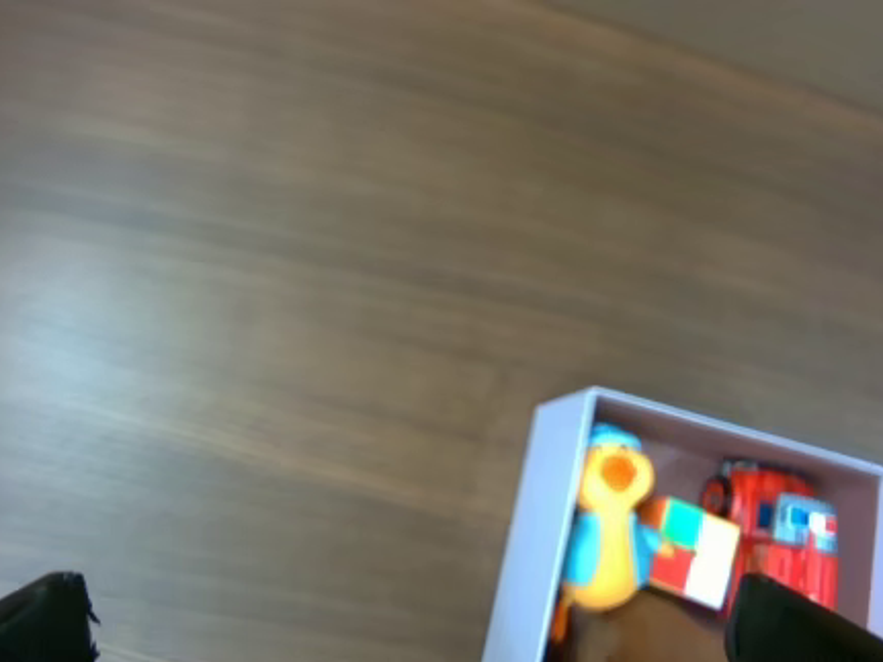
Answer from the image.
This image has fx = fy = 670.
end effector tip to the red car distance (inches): 14.7
